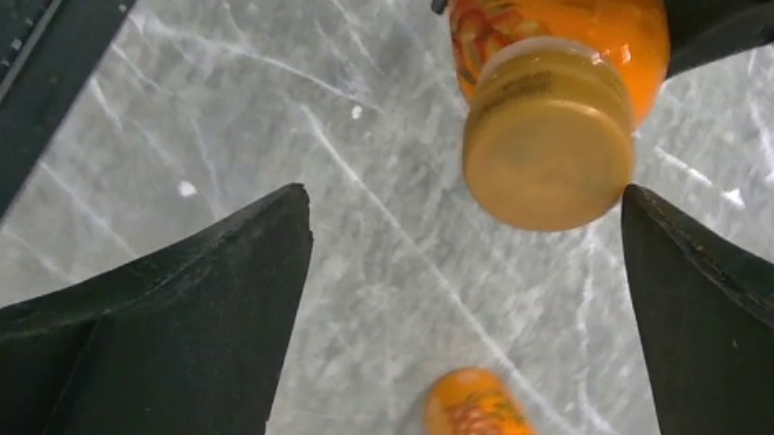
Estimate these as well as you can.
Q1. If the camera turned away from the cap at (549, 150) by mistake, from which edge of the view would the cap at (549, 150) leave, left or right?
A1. Right

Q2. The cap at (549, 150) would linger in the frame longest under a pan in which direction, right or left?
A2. Right

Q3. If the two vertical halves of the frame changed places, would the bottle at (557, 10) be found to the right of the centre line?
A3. No

